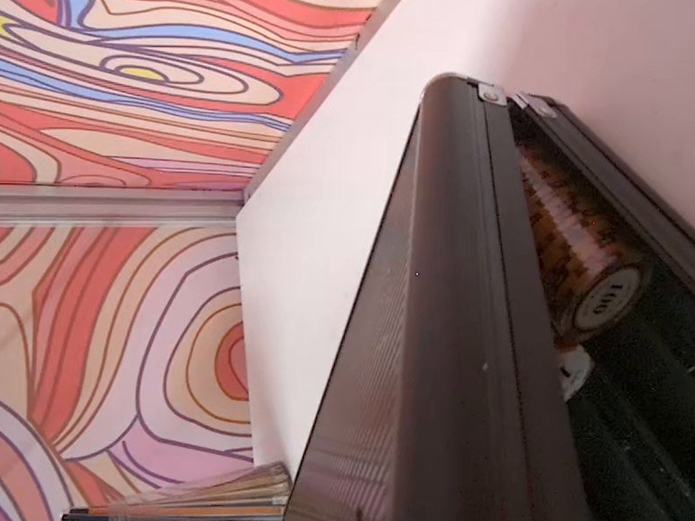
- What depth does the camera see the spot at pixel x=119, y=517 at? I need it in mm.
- 570 mm
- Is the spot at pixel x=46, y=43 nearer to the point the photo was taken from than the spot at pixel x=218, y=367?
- Yes
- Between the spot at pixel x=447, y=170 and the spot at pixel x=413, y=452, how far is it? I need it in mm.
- 88 mm
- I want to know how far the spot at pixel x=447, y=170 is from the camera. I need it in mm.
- 165 mm
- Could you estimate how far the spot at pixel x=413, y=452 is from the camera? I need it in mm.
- 96 mm
